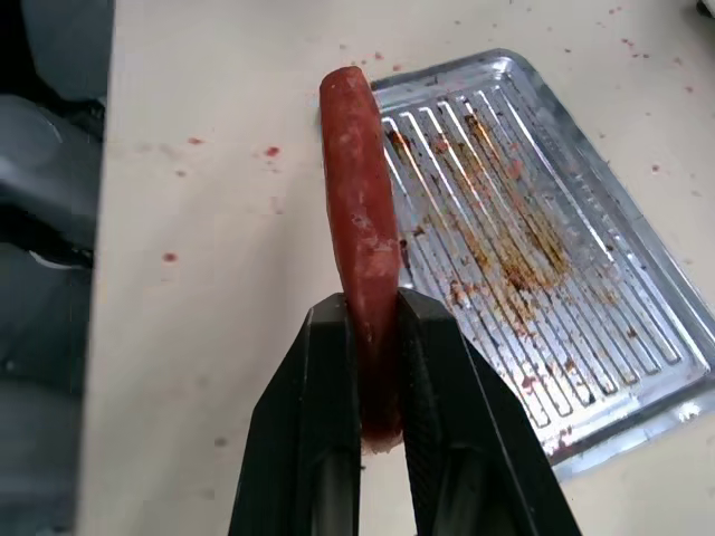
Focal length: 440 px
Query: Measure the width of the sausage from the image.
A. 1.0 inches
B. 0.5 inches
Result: B
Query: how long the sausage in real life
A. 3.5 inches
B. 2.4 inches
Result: A
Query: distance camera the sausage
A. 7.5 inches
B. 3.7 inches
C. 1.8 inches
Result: B
